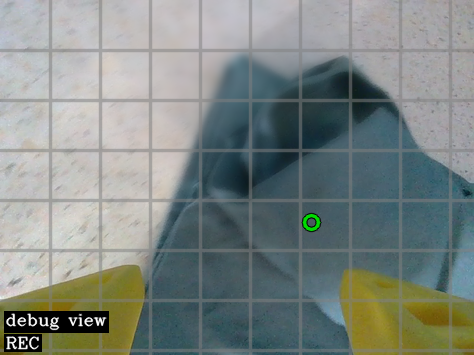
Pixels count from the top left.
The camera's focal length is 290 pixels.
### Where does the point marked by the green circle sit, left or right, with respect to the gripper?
Right

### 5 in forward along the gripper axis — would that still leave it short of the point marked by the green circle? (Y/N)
N

